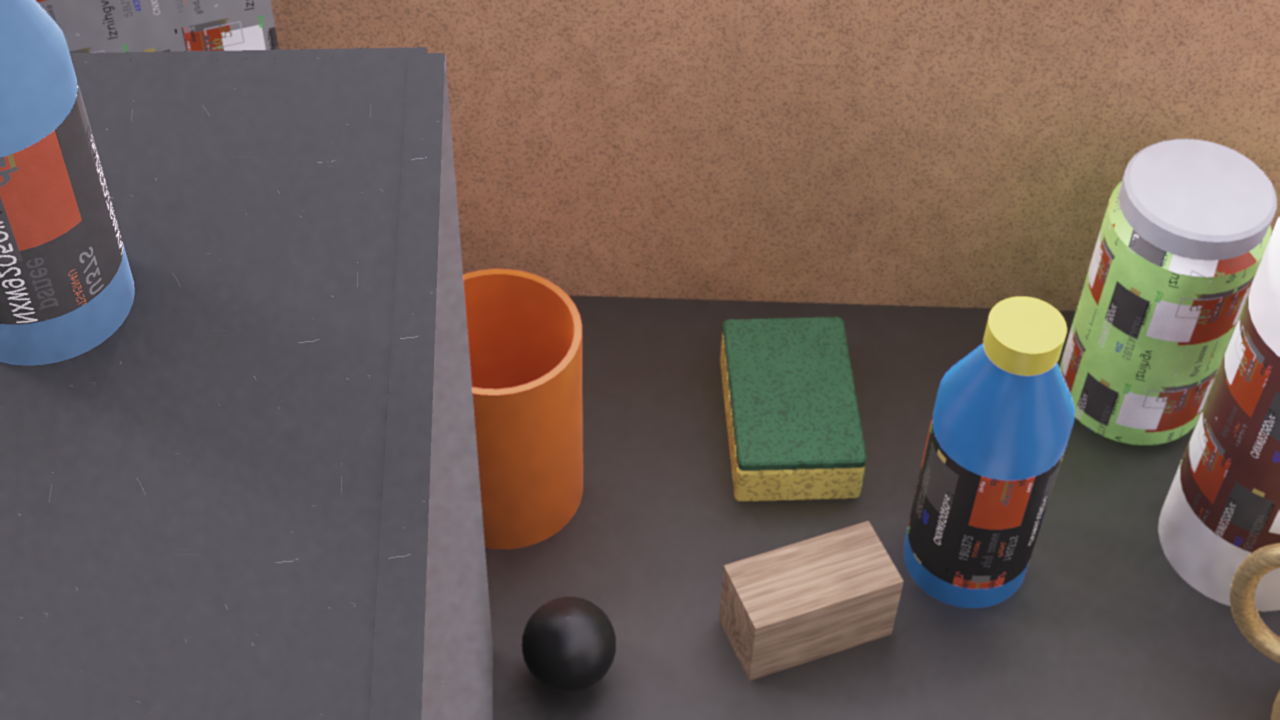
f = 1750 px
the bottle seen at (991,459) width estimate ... 2.1 inches
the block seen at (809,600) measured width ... 2.0 inches
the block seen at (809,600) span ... 3.1 inches
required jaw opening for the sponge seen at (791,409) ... 2.4 inches
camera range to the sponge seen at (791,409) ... 32.0 inches
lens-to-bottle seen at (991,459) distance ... 27.6 inches
